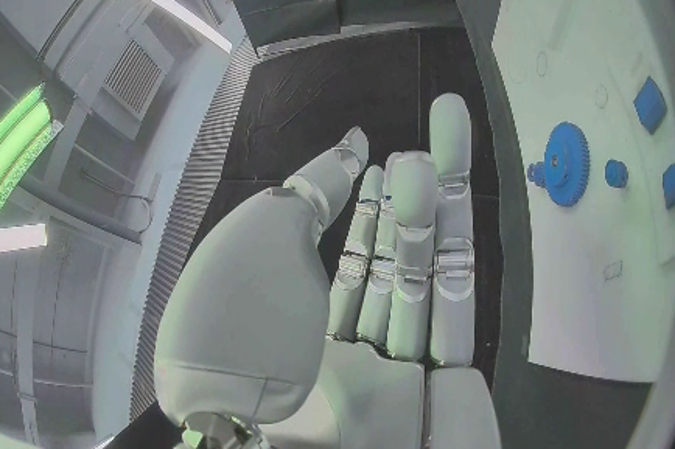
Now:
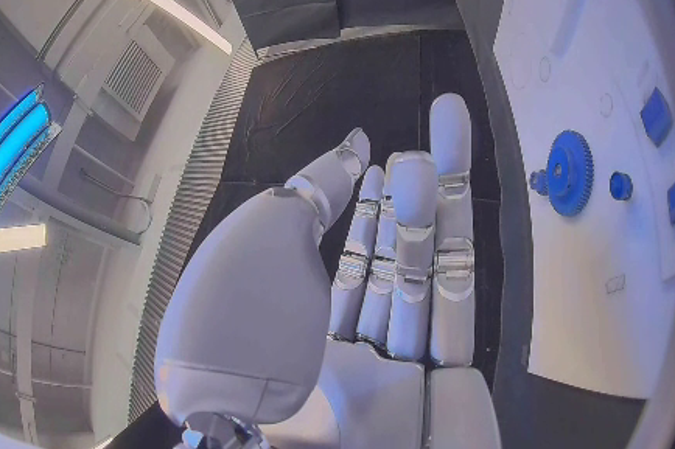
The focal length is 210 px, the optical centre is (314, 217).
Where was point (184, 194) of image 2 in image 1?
[185, 193]
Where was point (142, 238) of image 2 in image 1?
[142, 237]
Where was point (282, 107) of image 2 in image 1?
[282, 105]
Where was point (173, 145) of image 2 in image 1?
[173, 144]
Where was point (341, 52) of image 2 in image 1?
[340, 49]
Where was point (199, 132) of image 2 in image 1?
[199, 131]
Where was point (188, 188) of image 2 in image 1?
[189, 187]
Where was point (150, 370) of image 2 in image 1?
[151, 368]
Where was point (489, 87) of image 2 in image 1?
[487, 84]
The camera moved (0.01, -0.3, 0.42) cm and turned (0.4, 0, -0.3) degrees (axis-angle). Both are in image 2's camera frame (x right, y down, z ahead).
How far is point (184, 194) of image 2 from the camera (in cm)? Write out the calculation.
Same point in image 1: (185, 193)
Lens distortion: too large to triangulate
Depth by eye ≈ 117.3 cm
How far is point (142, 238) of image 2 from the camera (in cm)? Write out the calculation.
Same point in image 1: (142, 237)
Lens distortion: too large to triangulate
Depth by eye ≈ 122.3 cm
